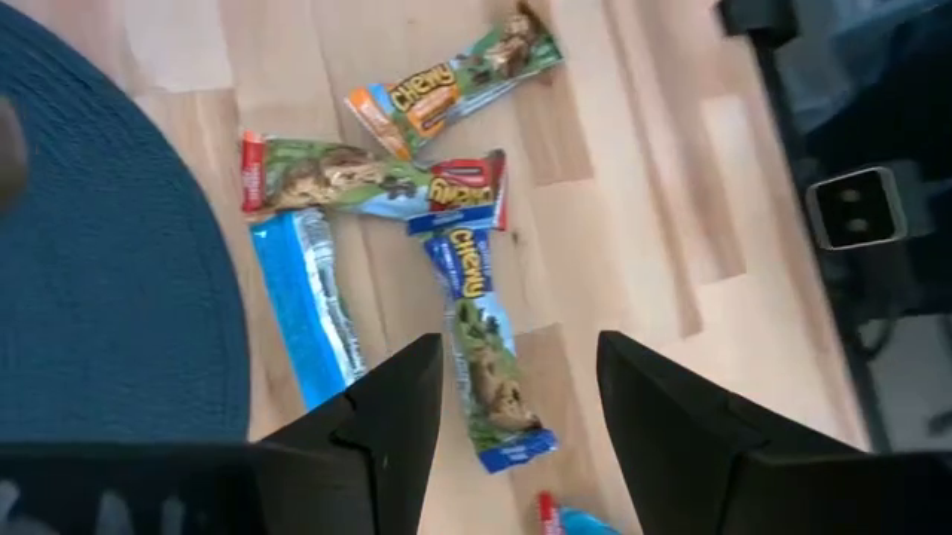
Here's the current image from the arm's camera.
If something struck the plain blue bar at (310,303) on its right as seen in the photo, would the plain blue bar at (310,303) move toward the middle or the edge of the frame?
The edge

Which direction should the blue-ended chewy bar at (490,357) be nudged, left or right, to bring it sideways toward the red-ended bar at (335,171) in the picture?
Left

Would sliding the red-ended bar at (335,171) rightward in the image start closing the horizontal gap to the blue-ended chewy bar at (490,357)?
Yes

